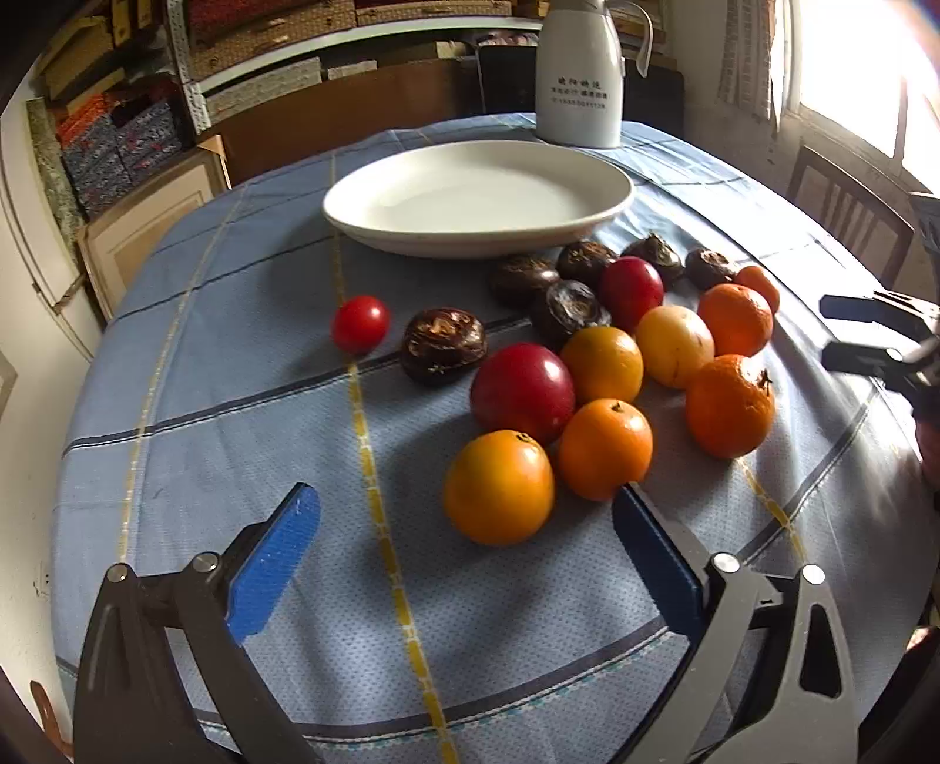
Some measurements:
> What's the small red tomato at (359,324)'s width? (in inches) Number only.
1.3
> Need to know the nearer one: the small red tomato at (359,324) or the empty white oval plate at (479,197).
small red tomato
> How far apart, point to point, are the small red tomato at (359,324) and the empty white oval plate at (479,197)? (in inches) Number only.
7.5
